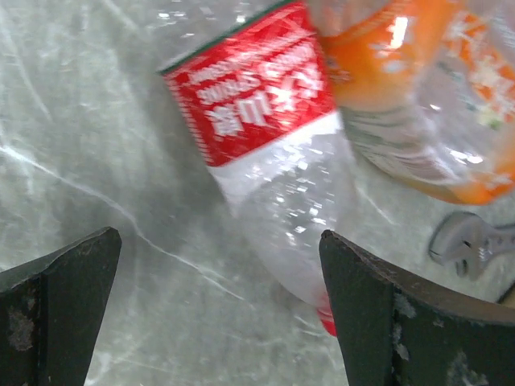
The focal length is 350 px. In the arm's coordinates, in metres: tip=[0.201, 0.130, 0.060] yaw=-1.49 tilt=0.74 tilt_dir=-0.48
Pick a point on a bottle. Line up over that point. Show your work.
Bottle: pixel (244, 72)
Spot straight below the gripper: (181, 203)
Gap right in the picture ≈ 0.009 m
Gap up in the picture ≈ 0.066 m
Picture right, in the arm's axes = (cos(yaw), sin(yaw)) = (cos(-1.49), sin(-1.49)) = (0.081, -0.997)
Picture up, in the arm's axes = (-sin(yaw), cos(yaw)) = (0.997, 0.081)
Move = gap right · picture right + gap up · picture up = 0.009 · (0.081, -0.997) + 0.066 · (0.997, 0.081) = (0.067, -0.004) m
Goal = tip + move = (0.201, 0.130) + (0.067, -0.004) = (0.268, 0.126) m
Distance to move = √(0.067² + (-0.004)²) = 0.067 m
Lined up to begin with (within 0.02 m)? 0.067 ≥ 0.02, so no
